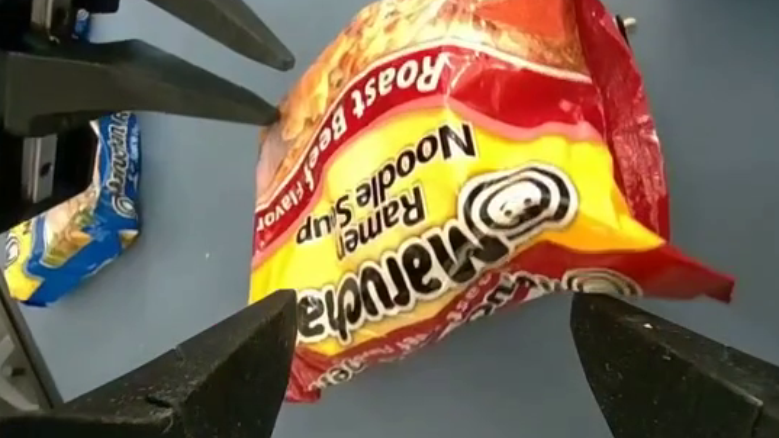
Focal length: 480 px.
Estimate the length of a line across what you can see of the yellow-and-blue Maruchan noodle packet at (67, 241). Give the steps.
True size ≈ 11.3 cm
Edges: (23, 300), (140, 145)
Apparent size = sqrt((140 - 23)^2 + (300 - 145)^2) = 194 px
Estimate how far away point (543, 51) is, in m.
0.106
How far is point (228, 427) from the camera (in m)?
0.073
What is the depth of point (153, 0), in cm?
14.0
